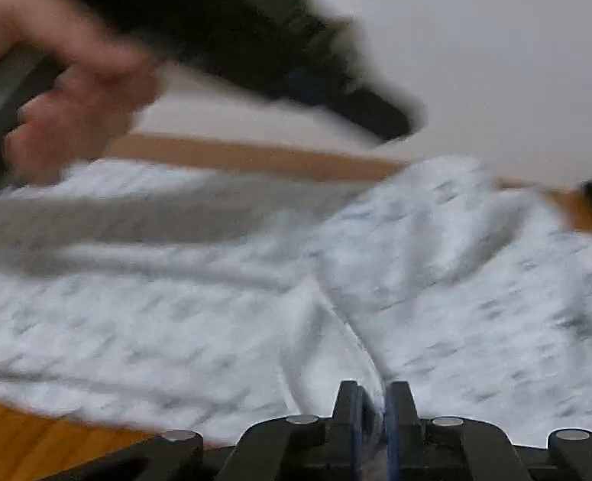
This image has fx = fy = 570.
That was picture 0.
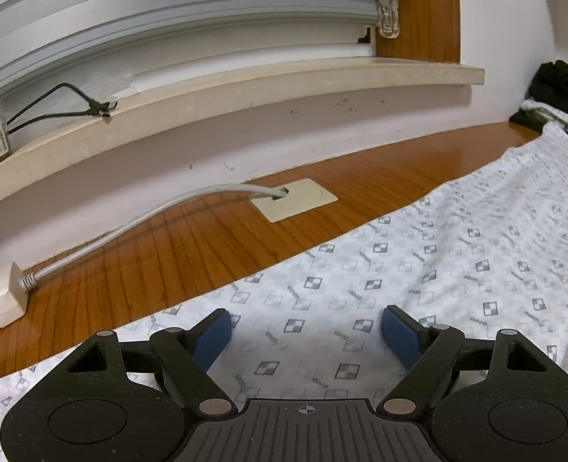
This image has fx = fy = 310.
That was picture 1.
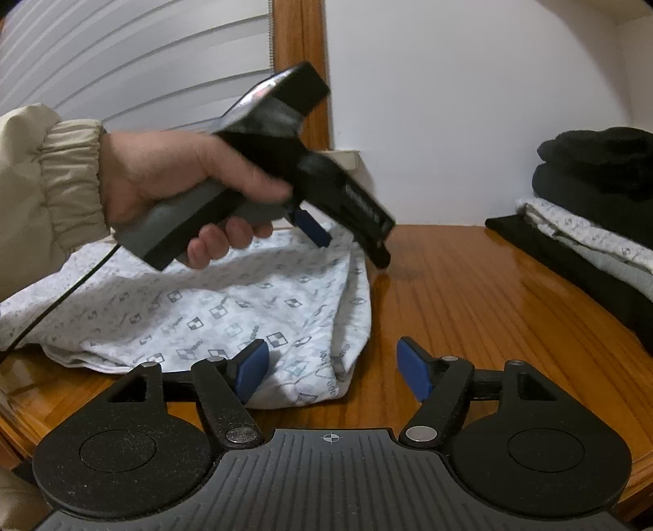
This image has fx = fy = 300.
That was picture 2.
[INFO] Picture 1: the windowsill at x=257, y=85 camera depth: 24 cm
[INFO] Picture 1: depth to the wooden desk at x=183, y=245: 25 cm
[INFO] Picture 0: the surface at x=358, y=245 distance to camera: 28 cm
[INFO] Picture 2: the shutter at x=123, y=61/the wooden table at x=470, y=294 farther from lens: the shutter
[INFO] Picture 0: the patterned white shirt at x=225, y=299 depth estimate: 24 cm
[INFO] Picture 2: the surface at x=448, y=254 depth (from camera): 33 cm
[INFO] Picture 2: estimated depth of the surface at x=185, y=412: 12 cm
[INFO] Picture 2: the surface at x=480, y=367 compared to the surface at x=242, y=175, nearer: the surface at x=480, y=367
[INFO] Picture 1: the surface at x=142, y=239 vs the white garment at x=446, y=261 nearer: the white garment at x=446, y=261
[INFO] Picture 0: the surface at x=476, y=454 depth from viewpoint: 8 cm
